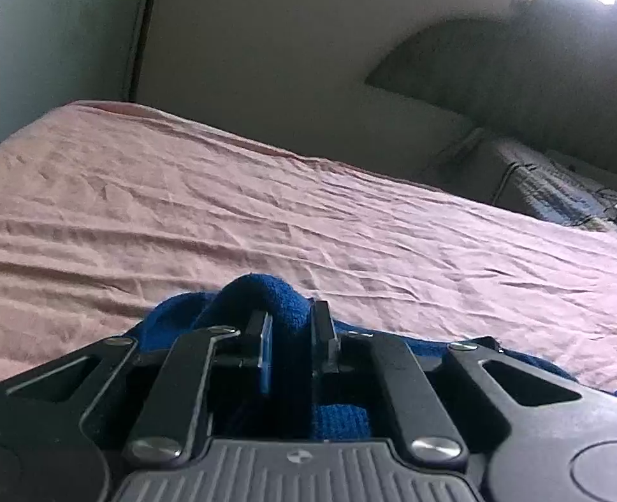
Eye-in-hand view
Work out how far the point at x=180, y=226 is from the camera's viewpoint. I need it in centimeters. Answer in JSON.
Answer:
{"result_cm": 43}
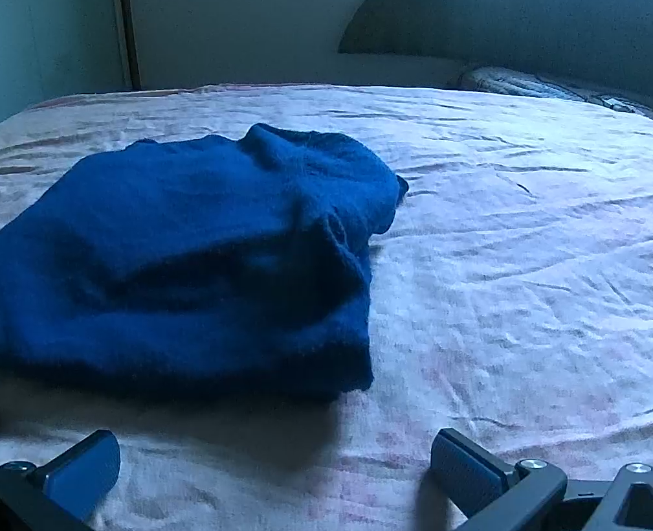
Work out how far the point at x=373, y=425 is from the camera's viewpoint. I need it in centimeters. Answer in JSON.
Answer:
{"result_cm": 16}
